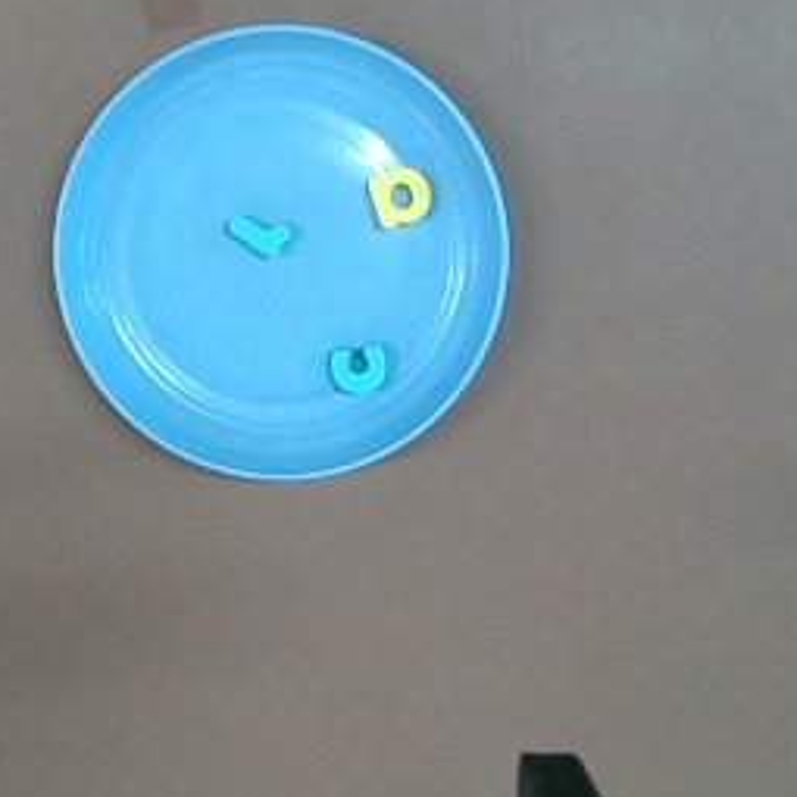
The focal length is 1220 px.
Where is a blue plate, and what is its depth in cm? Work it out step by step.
Pixel: (229, 276)
Opposite edges: (122, 92), (443, 413)
Size in the image = sqrt((443 - 122)**2 + (413 - 92)**2) = 454 px
Real size ~ 19.8 cm
Distance = focal length * real size / size in the image = 1220 * 19.8 / 454 = 53.2 cm
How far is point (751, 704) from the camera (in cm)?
56.3
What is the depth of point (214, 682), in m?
0.573
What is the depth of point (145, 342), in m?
0.546
